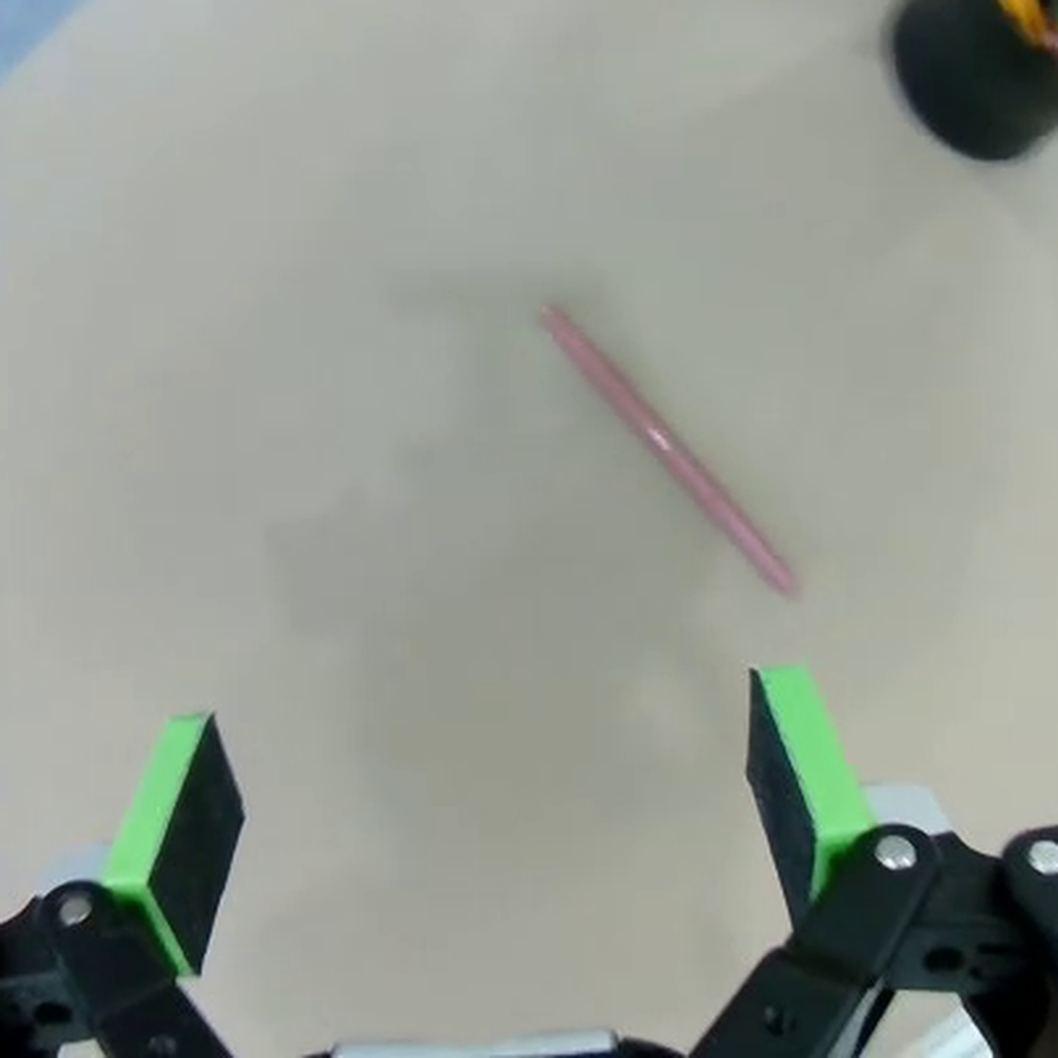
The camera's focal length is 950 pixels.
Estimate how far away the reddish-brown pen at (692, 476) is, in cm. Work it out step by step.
True size ≈ 14.4 cm
Edges: (546, 309), (795, 593)
Size in the image = √((795 - 546)² + (593 - 309)²) = 378 px
Depth = focal length · true size / size in the image = 950 · 14.4 / 378 = 36.2 cm
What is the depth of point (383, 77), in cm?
35.4
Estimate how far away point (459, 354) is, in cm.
35.6
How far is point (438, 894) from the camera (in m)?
0.363
